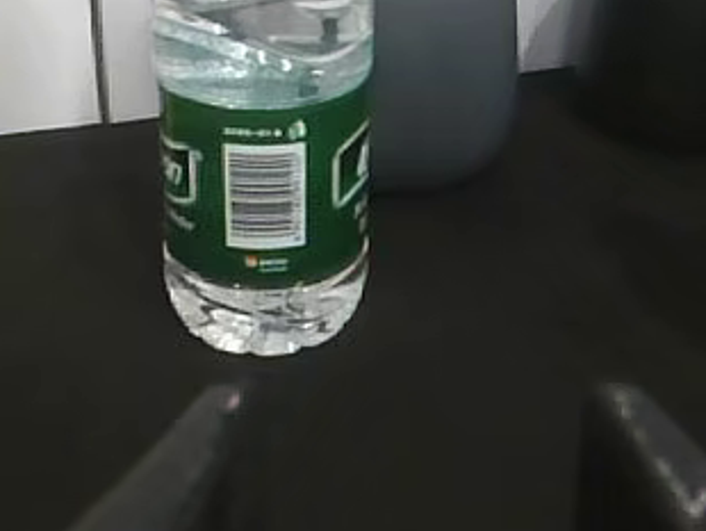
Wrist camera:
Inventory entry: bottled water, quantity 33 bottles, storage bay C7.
Q1. depth of the spot at pixel [643, 135]
A1. 42.7 centimeters.

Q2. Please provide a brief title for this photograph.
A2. Bottle on a Dark Surface

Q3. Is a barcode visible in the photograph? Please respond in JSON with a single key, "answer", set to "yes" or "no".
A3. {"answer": "yes"}

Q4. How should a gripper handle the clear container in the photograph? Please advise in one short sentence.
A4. Grip it gently around its sides and keep it upright, as thin plastic may deform under pressure.

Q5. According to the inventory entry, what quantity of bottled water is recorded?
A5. 33 bottles

